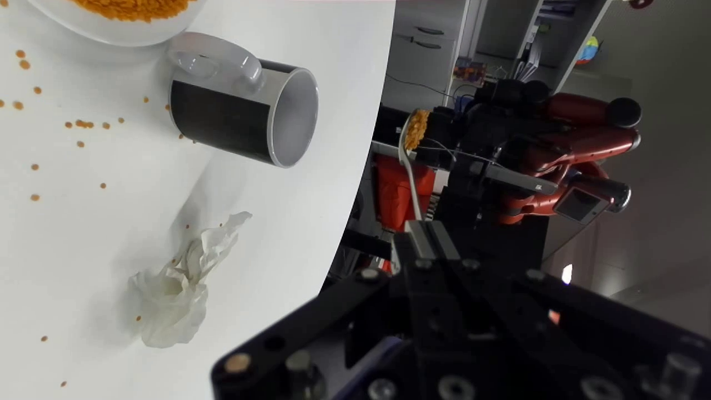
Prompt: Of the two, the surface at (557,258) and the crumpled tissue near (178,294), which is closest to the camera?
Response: crumpled tissue near (178,294)

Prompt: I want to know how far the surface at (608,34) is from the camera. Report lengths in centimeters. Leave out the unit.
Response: 250.6

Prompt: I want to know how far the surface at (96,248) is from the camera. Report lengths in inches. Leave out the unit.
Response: 11.5

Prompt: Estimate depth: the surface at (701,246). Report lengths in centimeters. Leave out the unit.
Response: 297.9

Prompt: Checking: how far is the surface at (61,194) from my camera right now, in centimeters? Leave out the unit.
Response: 25.5

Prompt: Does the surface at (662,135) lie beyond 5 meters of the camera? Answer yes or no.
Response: No

